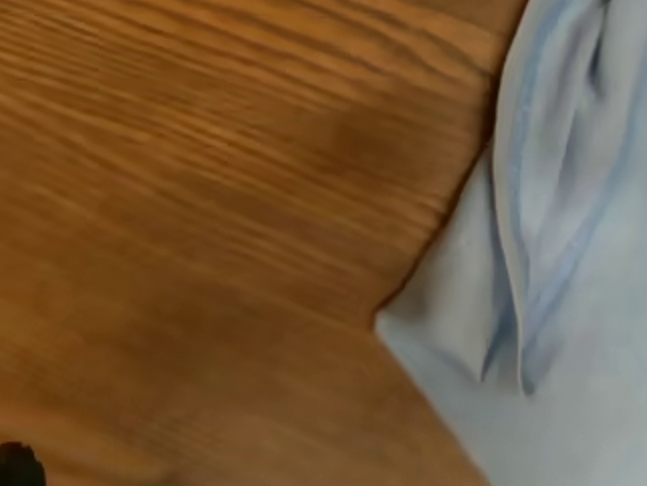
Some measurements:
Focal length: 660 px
Input: How far apart, point to point, are the point at [69, 109] and the point at [361, 69]?
A) 19.6 cm
B) 4.6 cm
C) 9.5 cm
D) 40.4 cm
Output: C
Input: How far is the point at [448, 234] to the point at [117, 476]?
A) 13.2 cm
B) 5.4 cm
C) 20.6 cm
D) 8.5 cm
Output: A
Input: How far away from the viewer does the point at [361, 69] sit?
A) 19.8 cm
B) 10.2 cm
Output: A
